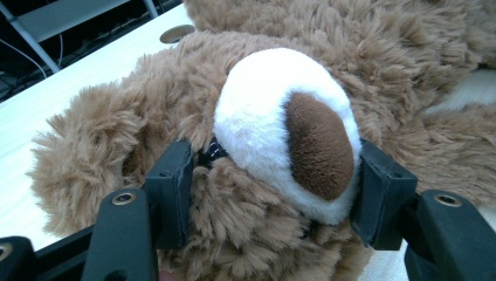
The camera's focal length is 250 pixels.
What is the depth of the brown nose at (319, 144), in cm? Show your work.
Actual size: about 3.5 cm
Edges: (314, 99), (327, 200)
Apparent size = sqrt((327 - 314)^2 + (200 - 99)^2) = 102 px
Depth = focal length * actual size / apparent size = 250 * 3.5 / 102 = 8.6 cm
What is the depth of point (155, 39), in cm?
33.8
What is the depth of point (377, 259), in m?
0.12
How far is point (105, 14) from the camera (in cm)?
195.0
